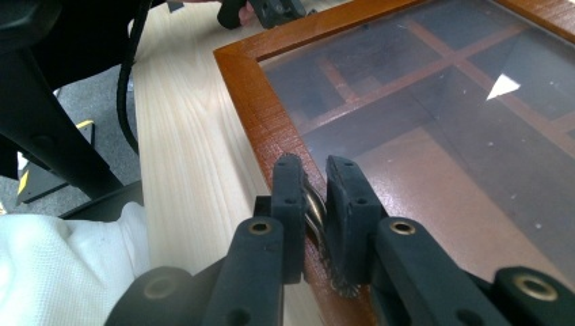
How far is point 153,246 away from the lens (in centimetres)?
21.4

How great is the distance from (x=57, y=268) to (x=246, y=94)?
0.821ft

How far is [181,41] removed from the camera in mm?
356

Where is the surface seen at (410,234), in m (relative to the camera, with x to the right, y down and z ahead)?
(0.028, 0.016, 0.067)

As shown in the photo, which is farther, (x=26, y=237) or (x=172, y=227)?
(x=26, y=237)

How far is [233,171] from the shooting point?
0.767 ft

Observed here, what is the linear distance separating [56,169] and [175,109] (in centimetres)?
25.8

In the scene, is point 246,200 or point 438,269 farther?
point 246,200

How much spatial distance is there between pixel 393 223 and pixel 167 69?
32.7 centimetres

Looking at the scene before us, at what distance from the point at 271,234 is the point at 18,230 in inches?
13.59

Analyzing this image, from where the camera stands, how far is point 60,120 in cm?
36.7

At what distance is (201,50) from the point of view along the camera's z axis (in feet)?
1.10

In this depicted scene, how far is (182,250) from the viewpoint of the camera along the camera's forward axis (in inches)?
8.15

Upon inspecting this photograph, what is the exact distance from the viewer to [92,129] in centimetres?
136.6

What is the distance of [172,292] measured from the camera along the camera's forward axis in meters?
0.06

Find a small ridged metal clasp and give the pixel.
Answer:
[312, 207]

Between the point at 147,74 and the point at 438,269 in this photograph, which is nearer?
the point at 438,269

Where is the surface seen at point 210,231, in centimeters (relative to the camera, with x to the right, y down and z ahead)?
(-5.4, 4.8, 21.0)
